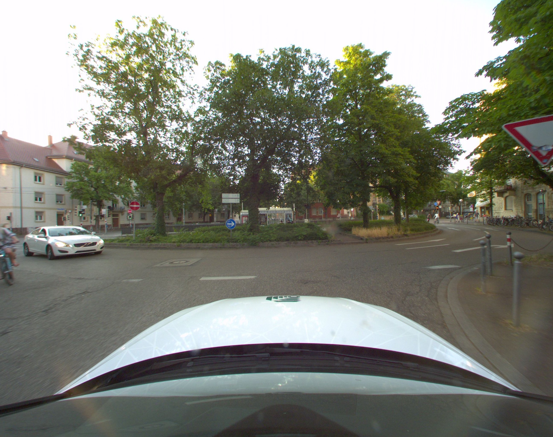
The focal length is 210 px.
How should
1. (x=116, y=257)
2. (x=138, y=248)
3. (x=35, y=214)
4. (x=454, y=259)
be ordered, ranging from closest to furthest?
(x=454, y=259)
(x=116, y=257)
(x=138, y=248)
(x=35, y=214)

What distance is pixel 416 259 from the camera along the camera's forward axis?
7.07m

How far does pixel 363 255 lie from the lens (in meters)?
8.04

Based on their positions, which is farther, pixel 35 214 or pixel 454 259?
pixel 35 214

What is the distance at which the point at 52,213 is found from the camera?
3457 centimetres

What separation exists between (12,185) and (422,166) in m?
50.9

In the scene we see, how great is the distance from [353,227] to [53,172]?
47.9 meters

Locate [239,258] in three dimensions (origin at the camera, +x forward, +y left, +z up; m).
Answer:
(7.89, 1.56, -1.57)

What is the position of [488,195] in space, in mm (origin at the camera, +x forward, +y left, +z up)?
(28742, -28860, 3003)

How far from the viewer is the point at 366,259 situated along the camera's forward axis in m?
7.24

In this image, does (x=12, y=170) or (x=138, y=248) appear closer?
(x=138, y=248)

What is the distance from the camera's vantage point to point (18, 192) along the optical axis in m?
29.9

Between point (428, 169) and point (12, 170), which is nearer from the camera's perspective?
point (428, 169)

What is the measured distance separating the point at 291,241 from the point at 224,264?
5349 millimetres

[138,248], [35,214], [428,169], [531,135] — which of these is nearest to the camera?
[531,135]

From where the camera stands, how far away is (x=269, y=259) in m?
7.62

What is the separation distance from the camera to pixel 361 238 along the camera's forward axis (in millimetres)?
12809

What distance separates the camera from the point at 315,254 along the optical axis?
328 inches

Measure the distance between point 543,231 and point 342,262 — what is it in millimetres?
19768

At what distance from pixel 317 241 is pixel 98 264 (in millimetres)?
9845

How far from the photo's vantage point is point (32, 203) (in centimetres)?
3167

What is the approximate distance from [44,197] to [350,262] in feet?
159

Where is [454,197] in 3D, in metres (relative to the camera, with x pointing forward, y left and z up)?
(70.29, -59.23, 6.61)
